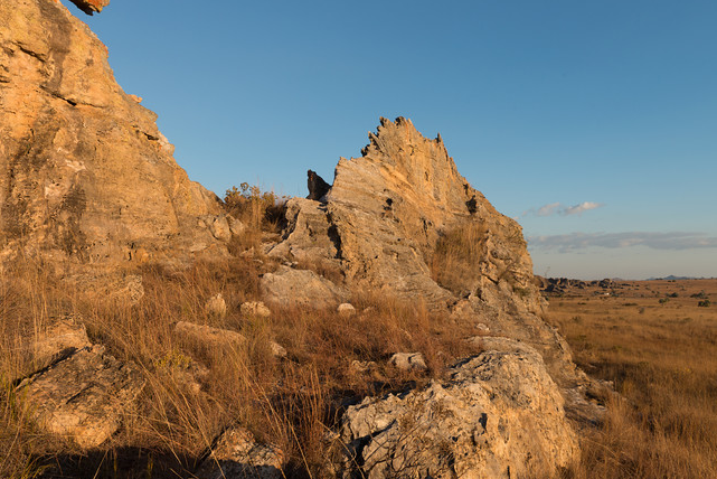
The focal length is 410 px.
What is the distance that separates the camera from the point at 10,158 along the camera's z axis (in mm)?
6068

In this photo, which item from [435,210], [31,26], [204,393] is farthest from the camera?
[435,210]

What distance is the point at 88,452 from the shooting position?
295 centimetres

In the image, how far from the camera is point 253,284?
6907mm

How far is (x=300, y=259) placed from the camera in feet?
28.1

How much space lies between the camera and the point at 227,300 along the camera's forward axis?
6.29 metres

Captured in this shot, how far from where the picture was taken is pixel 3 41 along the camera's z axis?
5919 millimetres

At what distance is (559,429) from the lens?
166 inches

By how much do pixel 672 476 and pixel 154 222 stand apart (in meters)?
8.10

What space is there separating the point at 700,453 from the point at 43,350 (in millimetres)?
6973

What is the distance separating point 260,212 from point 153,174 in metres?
3.05

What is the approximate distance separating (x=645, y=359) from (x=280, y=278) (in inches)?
528

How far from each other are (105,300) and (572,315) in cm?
3143

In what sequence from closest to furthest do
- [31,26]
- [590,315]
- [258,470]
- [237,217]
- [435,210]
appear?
[258,470], [31,26], [237,217], [435,210], [590,315]

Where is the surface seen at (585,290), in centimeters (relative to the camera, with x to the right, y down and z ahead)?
(3961, 874, 6941)

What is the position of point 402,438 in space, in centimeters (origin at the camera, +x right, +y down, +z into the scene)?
(32, 143, 301)

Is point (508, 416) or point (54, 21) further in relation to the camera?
point (54, 21)

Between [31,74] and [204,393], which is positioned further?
[31,74]

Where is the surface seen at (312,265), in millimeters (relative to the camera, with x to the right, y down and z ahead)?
(-909, 514, 8307)

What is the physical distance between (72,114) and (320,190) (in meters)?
6.44

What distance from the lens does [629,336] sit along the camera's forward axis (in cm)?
1985

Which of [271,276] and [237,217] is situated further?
[237,217]

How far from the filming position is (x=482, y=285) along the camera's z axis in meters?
10.2
